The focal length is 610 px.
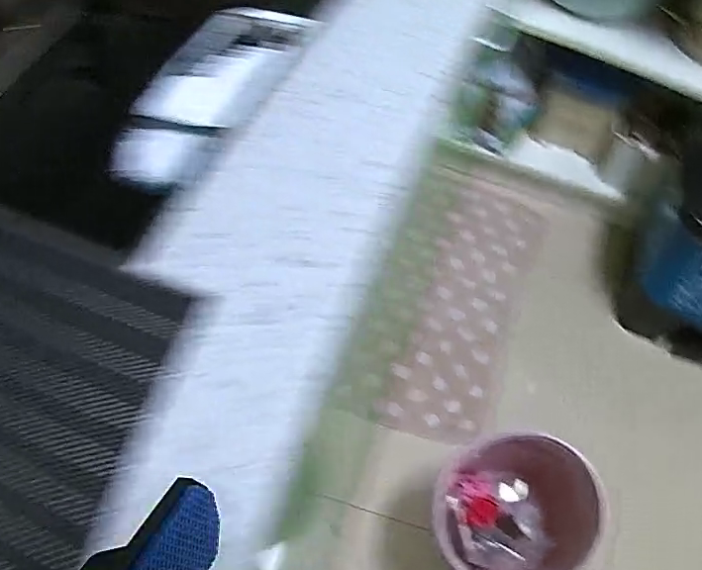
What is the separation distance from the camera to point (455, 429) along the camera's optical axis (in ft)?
3.357

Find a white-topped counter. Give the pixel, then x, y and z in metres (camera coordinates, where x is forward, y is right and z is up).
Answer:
(305, 203), at (0.279, -0.021, 0.037)

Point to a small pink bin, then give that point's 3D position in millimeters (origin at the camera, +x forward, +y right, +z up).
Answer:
(520, 517), at (826, 241, -342)

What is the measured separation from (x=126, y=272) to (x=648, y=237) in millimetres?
1044

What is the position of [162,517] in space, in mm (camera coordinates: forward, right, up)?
(97, -34, -39)

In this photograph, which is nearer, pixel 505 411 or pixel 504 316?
pixel 505 411

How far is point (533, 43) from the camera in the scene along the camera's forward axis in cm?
112.4

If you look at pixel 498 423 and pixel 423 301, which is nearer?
pixel 498 423

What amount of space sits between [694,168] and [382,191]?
32.58 inches

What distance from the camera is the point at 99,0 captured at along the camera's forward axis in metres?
0.342

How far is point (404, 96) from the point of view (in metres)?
0.323

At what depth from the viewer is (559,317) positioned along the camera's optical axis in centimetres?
114.9

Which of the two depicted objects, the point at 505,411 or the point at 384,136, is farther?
the point at 505,411

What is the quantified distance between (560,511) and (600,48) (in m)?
0.782

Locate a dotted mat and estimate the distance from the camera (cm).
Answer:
(463, 302), 116.0 cm

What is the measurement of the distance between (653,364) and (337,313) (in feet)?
3.443

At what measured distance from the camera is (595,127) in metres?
1.169

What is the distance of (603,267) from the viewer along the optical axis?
1.219m

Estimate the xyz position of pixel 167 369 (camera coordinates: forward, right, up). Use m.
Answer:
(0.233, -0.073, -0.032)

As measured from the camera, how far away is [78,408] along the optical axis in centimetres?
22.3
